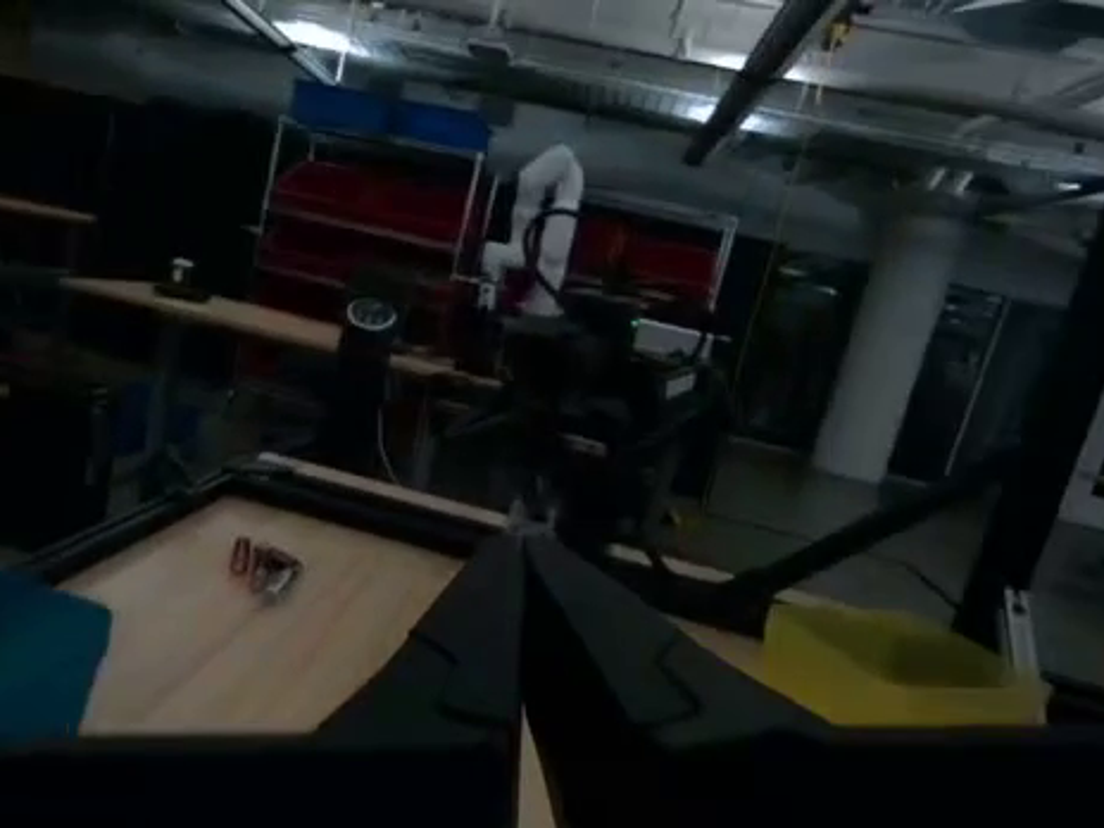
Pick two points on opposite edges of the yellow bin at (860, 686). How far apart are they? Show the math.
Real size ≈ 19.7 cm
Edges: (765, 662), (1013, 675)
Size in the image = √((1013 - 765)² + (675 - 662)²) = 248 px
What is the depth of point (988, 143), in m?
4.426
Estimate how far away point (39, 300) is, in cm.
361.5
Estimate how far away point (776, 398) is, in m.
4.808
